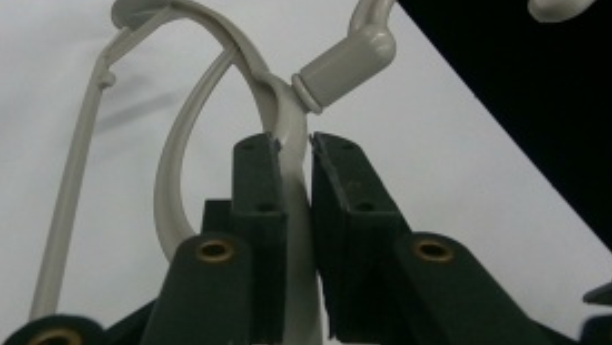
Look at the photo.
- By what amount is the point at (172, 107) deeper than the point at (397, 243) in cm? Answer in JSON.
- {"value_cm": 26.6}
- By what amount is the point at (608, 188) deeper than the point at (225, 116) in cm? Answer in JSON.
- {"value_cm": 52.2}
- By what amount is the point at (573, 161) deeper than the point at (72, 12) in cm? Answer in JSON.
- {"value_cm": 57.9}
- Give an estimate of the distance between the point at (608, 188) and the point at (225, 116). I need it in cm. Answer in JSON.
- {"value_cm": 77.7}
- Estimate depth: the point at (437, 159). I need it in cm. Answer in JSON.
- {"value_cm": 47.6}
- How far does the point at (397, 243) sit from the point at (172, 107) in cm? Answer in JSON.
- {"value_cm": 29.2}
- Based on this photo, what's the distance between the point at (72, 12) and the point at (437, 159) in cm? Answer in JSON.
- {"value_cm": 34.4}
